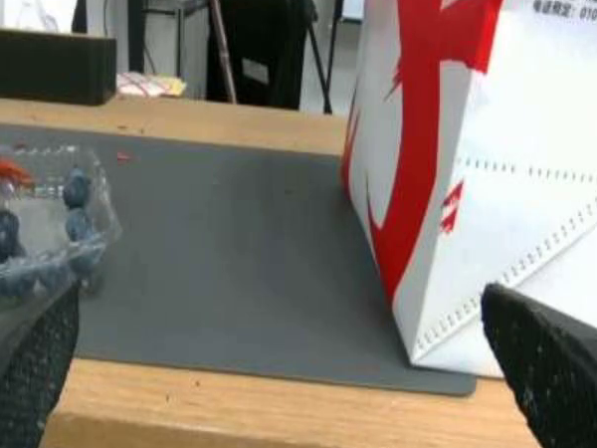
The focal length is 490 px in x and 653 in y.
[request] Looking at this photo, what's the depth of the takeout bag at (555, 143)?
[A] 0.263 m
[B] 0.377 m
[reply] [A]
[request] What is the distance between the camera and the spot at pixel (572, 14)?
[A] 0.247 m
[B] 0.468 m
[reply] [A]
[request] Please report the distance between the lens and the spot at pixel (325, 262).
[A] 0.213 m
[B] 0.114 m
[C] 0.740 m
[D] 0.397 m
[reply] [D]
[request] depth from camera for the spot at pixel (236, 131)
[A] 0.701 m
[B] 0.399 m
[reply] [A]
